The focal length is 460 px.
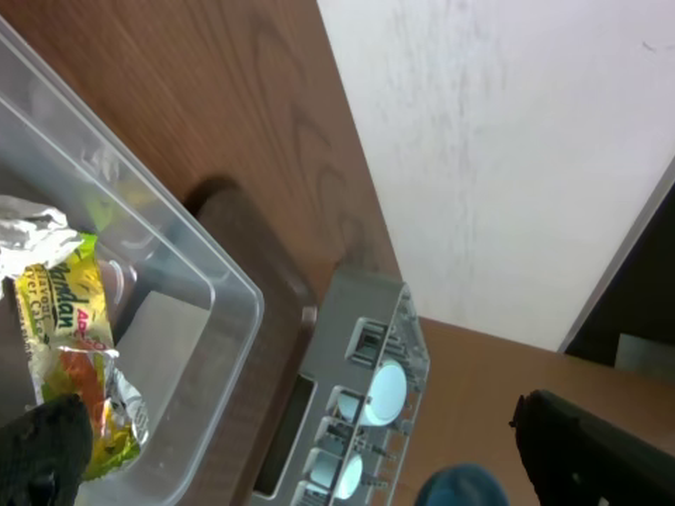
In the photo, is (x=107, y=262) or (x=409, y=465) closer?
(x=107, y=262)

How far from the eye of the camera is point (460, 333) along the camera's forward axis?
1.22 m

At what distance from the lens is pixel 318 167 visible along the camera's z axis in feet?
1.79

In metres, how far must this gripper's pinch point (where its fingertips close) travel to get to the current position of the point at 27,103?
0.14

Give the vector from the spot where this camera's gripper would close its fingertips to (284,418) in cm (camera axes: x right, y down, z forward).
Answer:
(-6.0, 17.8, 48.7)

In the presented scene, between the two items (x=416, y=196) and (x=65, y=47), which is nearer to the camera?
(x=65, y=47)

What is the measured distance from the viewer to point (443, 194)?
0.70 metres

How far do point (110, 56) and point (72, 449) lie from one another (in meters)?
0.25

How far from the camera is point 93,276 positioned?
10.00 inches

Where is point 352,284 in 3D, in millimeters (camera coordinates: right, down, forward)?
(19, 44, 646)

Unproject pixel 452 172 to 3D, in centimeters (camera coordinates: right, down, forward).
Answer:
(15.6, -11.2, 64.5)

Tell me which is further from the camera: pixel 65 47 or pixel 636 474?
pixel 65 47

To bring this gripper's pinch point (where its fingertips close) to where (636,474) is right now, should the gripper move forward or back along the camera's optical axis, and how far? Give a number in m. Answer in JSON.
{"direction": "back", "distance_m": 0.028}

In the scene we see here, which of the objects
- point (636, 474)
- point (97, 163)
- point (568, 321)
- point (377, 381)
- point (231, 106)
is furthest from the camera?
point (568, 321)

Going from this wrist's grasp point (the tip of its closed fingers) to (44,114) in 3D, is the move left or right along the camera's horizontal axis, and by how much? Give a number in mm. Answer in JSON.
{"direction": "left", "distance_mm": 96}

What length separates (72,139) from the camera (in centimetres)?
16.4

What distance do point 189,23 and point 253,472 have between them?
48.6 cm

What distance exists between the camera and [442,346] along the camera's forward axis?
1217 mm

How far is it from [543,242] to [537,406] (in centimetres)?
69.6

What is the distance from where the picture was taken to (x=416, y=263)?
95.3 centimetres

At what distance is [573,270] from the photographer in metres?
0.78

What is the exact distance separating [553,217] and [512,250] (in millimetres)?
127

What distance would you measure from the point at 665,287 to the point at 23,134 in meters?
0.96

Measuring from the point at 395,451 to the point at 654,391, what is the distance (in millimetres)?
595

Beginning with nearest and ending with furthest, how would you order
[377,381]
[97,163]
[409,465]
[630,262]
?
[97,163], [377,381], [630,262], [409,465]

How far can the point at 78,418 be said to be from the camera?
0.09 m

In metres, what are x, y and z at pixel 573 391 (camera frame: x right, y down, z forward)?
(0.544, 0.322, 1.102)
